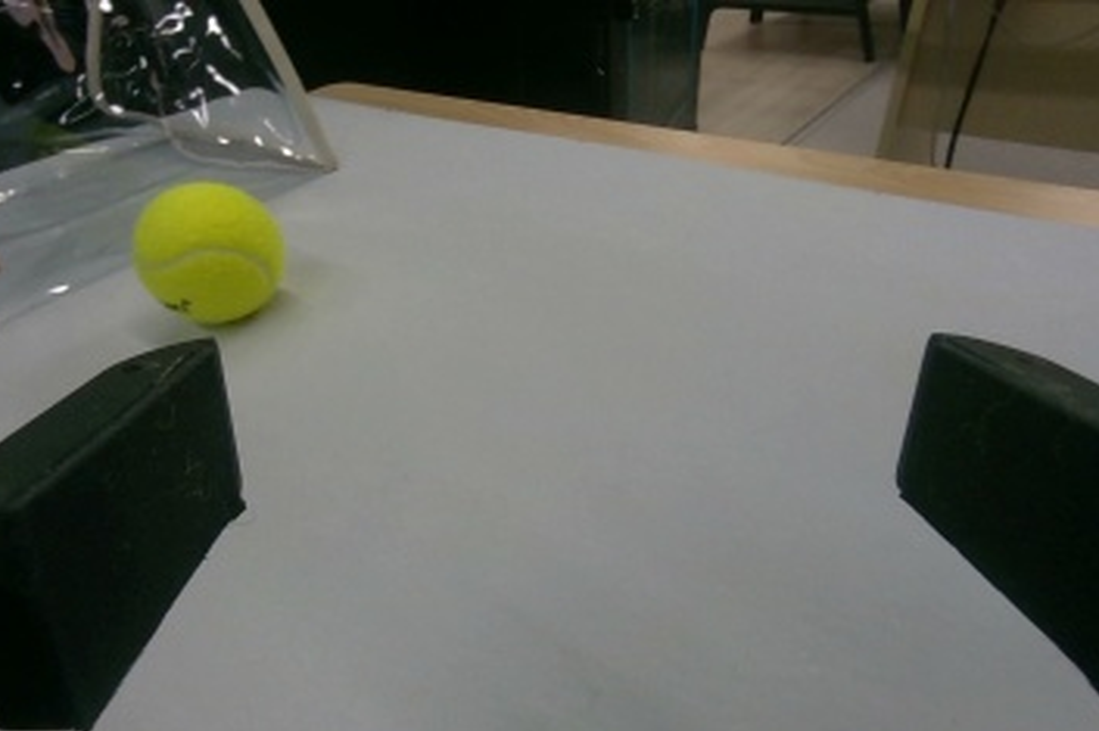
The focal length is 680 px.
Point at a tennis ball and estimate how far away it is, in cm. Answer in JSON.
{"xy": [210, 247], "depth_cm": 29.6}
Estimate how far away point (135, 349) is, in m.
0.323
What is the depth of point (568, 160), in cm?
45.9
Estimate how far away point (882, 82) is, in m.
2.574
